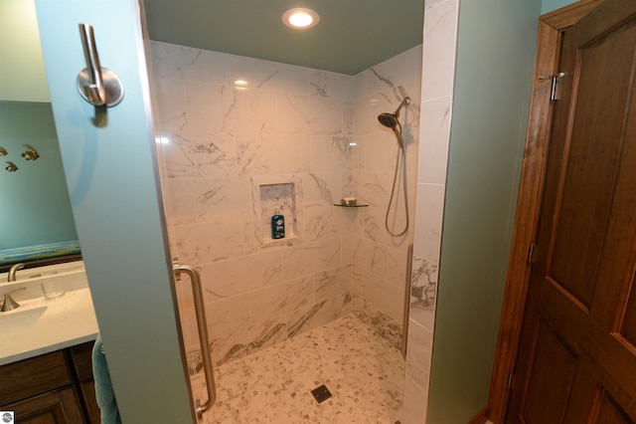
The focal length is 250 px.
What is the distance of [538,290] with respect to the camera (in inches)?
45.9

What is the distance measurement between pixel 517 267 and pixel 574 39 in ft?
3.22

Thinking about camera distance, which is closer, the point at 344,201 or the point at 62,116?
the point at 62,116

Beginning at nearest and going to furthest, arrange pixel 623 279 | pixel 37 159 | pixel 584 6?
pixel 623 279 < pixel 584 6 < pixel 37 159

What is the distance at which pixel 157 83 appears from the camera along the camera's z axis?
144 centimetres

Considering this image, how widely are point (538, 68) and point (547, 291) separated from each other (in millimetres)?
981

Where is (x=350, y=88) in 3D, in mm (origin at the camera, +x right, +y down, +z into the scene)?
(271, -1037, 2076)

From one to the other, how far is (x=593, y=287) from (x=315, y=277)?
5.51 feet

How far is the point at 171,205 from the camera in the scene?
5.06 feet

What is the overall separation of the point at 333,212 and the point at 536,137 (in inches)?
54.7

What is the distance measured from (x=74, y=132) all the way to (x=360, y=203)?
75.2 inches

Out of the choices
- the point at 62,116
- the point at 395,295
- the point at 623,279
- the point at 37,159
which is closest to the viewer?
the point at 62,116

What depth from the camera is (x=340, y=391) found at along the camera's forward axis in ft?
5.43

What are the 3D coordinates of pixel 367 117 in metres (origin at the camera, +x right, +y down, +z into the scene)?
(0.40, -0.76, 2.00)

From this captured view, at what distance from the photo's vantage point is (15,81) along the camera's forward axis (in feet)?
3.45

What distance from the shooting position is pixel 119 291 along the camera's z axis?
545mm

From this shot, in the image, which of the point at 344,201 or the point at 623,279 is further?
the point at 344,201

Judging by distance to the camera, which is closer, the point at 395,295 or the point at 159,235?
the point at 159,235

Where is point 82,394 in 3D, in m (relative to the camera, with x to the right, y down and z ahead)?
(-0.96, 0.74, 1.01)

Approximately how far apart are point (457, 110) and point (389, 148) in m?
0.99

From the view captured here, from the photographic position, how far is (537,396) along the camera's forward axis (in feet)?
3.79

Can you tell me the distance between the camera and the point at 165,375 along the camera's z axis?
623mm

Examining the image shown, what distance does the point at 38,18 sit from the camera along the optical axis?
42cm
